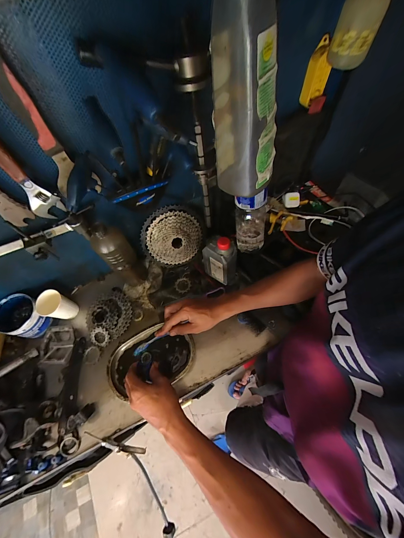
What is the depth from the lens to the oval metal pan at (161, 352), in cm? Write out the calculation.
Edges: (107, 375), (194, 343)
Actual span across the line of sight: about 24.2 cm
Apparent span = sqrt((194 - 107)^2 + (375 - 343)^2) = 93 px
Focal length: about 220 px
Depth = focal length * actual span / apparent span = 220 * 24.2 / 93 = 57.2 cm
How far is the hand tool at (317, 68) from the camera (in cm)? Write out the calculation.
Edges: (329, 34), (308, 111)
Actual span across the line of sight: about 17.9 cm
Apparent span = sqrt((329 - 308)^2 + (111 - 34)^2) = 80 px
Depth = focal length * actual span / apparent span = 220 * 17.9 / 80 = 49.2 cm
